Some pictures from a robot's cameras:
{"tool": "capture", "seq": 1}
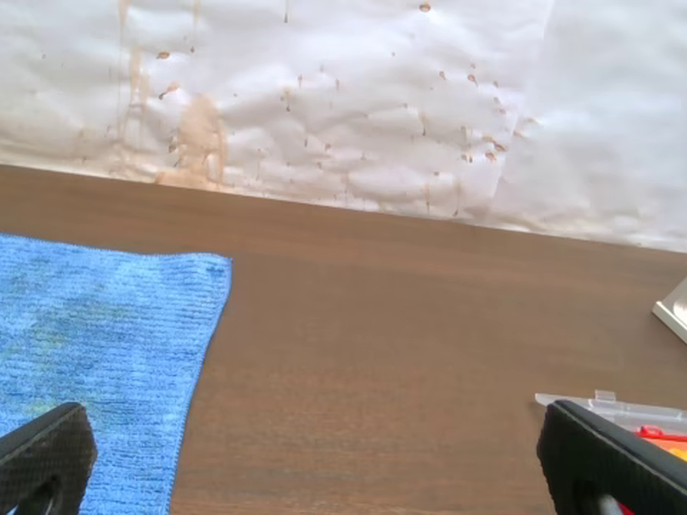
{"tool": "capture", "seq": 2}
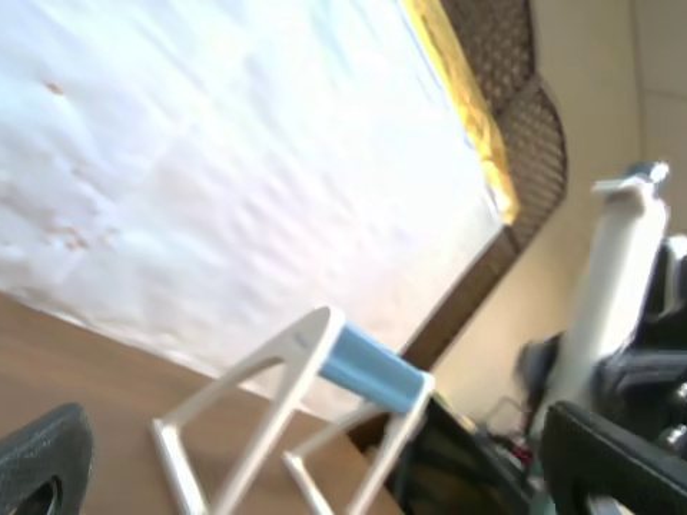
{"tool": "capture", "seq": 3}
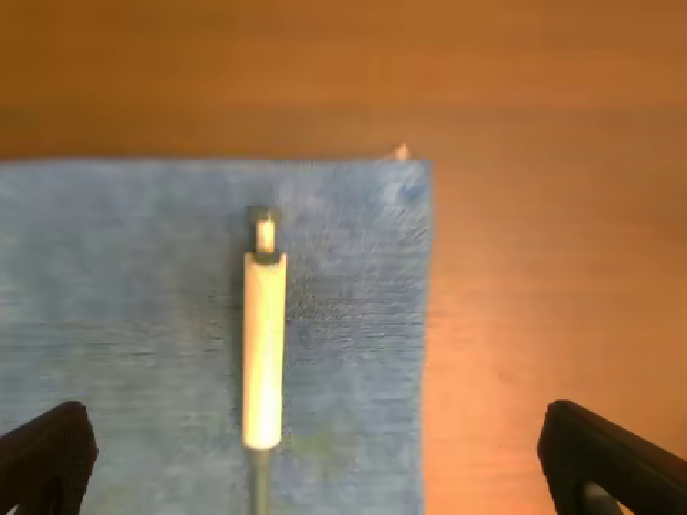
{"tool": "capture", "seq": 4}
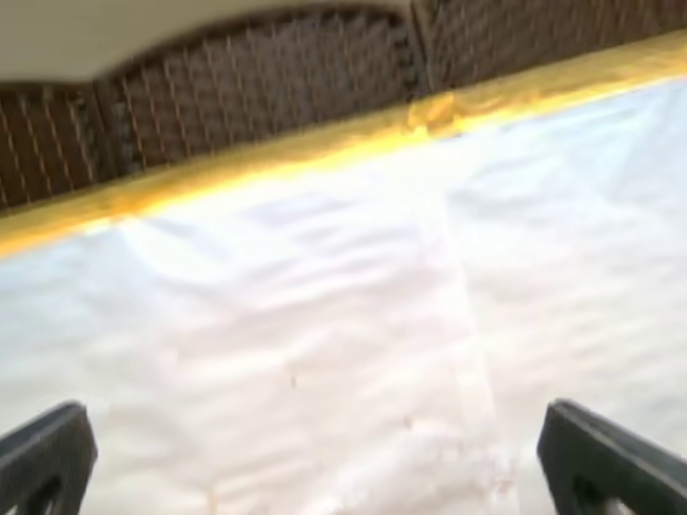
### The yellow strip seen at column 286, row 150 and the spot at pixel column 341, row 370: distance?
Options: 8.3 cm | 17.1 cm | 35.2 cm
35.2 cm

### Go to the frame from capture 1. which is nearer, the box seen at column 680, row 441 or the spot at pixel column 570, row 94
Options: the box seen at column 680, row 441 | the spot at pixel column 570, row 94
the box seen at column 680, row 441

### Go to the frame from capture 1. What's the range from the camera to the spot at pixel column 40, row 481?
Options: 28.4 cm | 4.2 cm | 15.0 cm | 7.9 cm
7.9 cm

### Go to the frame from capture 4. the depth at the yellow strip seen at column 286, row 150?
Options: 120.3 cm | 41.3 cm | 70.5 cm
70.5 cm

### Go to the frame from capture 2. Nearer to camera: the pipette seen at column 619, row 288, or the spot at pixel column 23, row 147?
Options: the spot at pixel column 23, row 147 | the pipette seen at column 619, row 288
the pipette seen at column 619, row 288

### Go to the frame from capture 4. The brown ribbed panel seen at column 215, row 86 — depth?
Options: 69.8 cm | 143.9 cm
69.8 cm

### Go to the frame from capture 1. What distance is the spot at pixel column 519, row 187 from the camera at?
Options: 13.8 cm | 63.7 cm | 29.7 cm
63.7 cm

